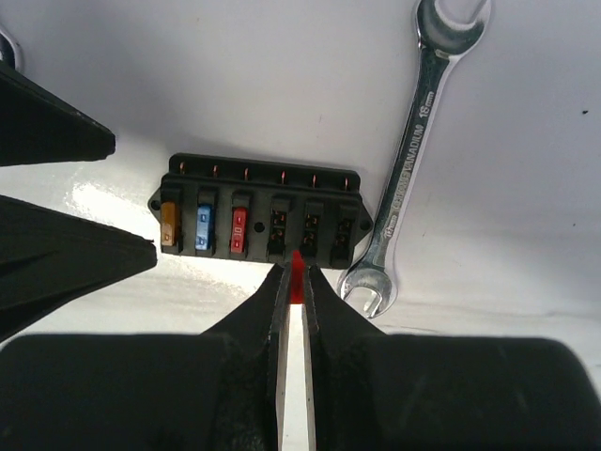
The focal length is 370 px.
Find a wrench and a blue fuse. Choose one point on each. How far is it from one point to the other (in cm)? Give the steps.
Wrench: pixel (445, 41), depth ≈ 16.8 cm
Blue fuse: pixel (205, 211), depth ≈ 15.9 cm
Difference in the image plane ≈ 13.3 cm
Depth difference = 16.8 - 15.9 = 0.9 cm
Distance = √(difference in the image plane² + depth difference²) = √(13.3² + 0.9²) = 13.3 cm
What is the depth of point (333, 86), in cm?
17.8
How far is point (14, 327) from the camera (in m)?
0.113
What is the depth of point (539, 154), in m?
0.190
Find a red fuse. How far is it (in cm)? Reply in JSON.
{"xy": [238, 223], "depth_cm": 16.1}
